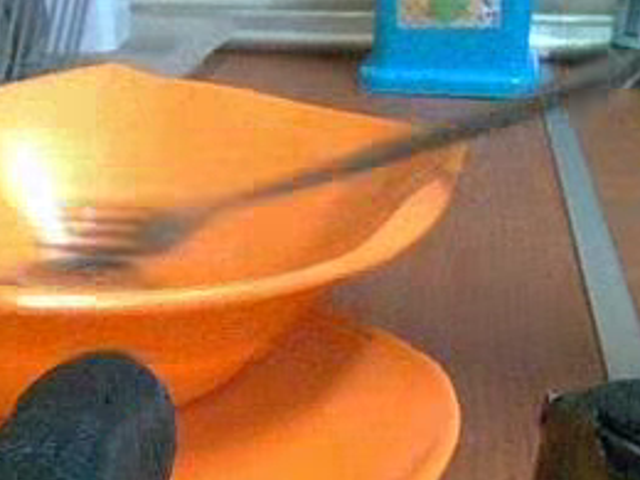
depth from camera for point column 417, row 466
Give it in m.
0.213m
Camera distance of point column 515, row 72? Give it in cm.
65.1cm
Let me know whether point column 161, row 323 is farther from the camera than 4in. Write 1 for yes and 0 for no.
1
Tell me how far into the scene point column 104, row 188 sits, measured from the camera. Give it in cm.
33.4cm
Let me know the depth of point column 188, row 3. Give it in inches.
31.3in
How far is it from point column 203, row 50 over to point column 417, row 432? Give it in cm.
52.7cm
